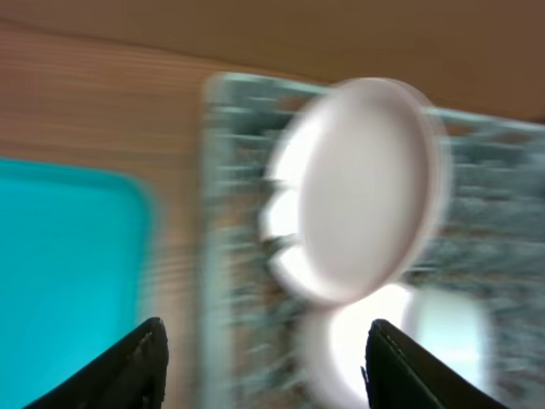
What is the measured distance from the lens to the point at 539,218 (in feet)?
1.563

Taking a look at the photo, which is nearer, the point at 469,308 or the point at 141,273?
the point at 469,308

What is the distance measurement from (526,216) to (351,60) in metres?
0.303

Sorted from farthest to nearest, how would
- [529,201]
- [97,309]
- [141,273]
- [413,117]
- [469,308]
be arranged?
[529,201] > [141,273] > [97,309] > [469,308] > [413,117]

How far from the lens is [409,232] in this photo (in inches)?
9.92

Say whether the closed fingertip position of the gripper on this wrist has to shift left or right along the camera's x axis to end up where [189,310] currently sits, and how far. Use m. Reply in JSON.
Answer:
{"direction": "left", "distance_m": 0.077}

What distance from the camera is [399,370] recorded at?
0.240 feet

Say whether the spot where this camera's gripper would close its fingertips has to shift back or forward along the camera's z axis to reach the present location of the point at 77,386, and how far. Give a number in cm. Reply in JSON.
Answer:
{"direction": "back", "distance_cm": 3.5}

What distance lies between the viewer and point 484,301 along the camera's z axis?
415 millimetres

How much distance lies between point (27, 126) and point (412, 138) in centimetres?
37.8

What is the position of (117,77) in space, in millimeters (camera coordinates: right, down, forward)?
(-186, -152, 437)

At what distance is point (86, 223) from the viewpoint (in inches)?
13.86

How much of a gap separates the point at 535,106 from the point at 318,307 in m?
0.520

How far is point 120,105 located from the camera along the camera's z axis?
1.385 ft

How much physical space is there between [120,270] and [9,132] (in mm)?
191

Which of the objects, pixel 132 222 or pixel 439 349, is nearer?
pixel 439 349

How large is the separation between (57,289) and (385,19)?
45.6 centimetres

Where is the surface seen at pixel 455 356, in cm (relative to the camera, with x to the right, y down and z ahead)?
(13.7, 11.3, 27.5)

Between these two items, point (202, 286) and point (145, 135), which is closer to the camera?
point (202, 286)

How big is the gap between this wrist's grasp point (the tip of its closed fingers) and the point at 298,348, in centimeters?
26.3

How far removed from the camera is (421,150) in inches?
10.22

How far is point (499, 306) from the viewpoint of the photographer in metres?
0.415

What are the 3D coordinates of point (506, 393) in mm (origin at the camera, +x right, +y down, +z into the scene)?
(236, 190, 373)

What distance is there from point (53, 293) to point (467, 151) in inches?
18.74

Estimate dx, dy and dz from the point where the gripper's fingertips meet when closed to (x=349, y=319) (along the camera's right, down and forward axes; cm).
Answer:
(6.1, 5.5, 19.2)

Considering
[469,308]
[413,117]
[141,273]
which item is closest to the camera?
[413,117]

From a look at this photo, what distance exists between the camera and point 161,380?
0.091 metres
